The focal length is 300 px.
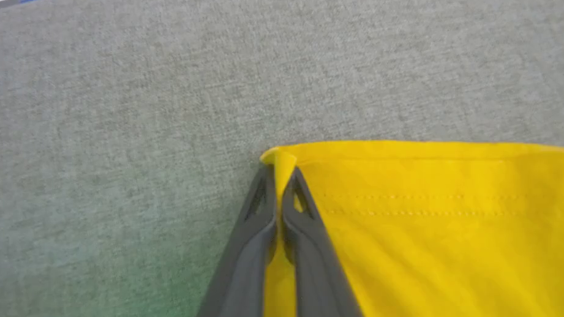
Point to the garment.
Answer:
[458,249]

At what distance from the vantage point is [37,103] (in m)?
0.101

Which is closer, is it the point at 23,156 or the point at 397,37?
the point at 23,156

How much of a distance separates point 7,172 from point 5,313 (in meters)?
0.046

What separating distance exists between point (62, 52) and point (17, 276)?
7.9 centimetres

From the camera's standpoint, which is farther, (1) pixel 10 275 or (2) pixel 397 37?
(2) pixel 397 37

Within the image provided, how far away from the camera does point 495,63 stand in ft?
0.387

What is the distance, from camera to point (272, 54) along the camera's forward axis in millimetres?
111

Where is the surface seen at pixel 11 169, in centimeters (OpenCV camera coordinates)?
(-9.3, 0.4, 9.6)

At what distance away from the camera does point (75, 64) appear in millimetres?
104

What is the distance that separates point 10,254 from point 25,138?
0.129 feet

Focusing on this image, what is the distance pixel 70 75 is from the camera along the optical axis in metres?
0.103

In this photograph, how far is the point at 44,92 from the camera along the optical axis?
0.333 feet

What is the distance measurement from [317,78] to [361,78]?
0.055 ft

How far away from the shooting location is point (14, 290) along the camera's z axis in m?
0.090

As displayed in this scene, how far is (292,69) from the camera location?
0.111 m

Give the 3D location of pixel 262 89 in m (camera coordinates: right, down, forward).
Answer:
(-0.007, -0.025, 0.108)
